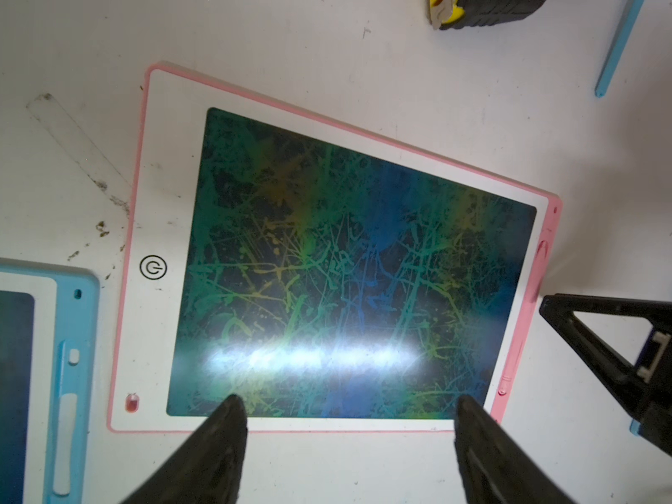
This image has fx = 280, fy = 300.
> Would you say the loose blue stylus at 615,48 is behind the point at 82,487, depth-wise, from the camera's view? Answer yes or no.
yes
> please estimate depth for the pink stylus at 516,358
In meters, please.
~0.232 m
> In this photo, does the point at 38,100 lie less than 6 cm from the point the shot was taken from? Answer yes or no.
no
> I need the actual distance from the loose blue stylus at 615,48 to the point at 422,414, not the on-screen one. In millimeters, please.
~305 mm
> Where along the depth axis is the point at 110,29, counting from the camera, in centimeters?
~14.1 cm
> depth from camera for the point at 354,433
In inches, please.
~8.2 in
